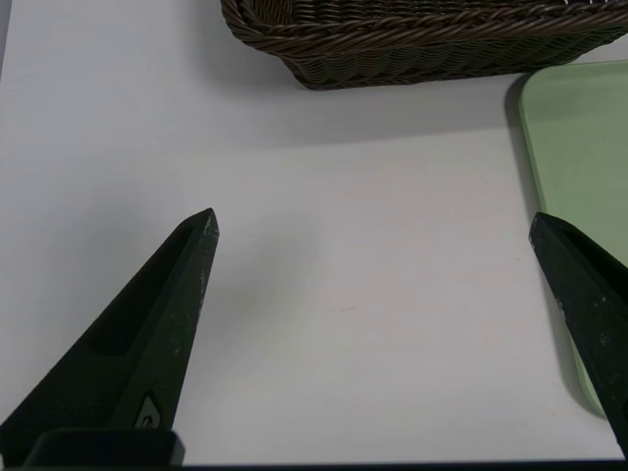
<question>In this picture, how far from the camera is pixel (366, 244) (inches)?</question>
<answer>12.1</answer>
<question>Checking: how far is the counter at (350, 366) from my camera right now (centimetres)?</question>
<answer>28.5</answer>
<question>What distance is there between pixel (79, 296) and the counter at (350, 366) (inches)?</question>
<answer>8.0</answer>
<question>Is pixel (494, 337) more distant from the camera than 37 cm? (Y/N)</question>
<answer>N.</answer>
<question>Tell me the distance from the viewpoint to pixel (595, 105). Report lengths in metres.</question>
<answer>0.321</answer>
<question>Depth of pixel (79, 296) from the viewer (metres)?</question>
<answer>0.318</answer>
